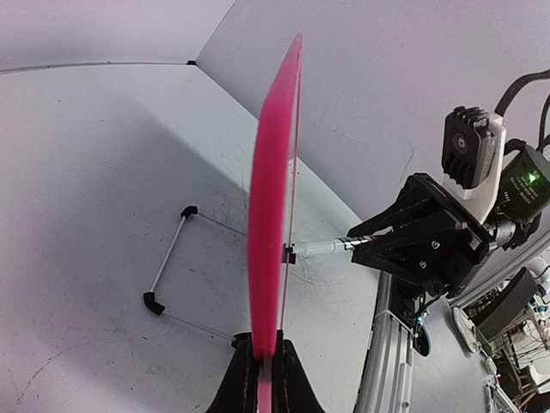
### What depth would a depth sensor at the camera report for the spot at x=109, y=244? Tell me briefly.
Approximately 27.9 centimeters.

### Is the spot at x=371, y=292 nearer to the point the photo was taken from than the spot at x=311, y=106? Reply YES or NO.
YES

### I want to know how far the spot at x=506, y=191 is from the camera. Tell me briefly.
It's 20.3 centimeters away.

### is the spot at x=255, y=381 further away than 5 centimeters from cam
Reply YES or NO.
YES

